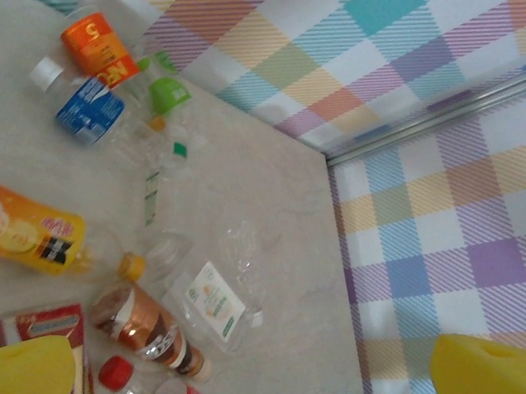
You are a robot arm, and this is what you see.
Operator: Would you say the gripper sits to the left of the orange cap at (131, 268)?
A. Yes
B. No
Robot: B.
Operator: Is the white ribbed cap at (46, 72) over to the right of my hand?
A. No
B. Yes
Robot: A.
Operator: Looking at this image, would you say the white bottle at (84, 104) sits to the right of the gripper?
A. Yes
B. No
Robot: B.
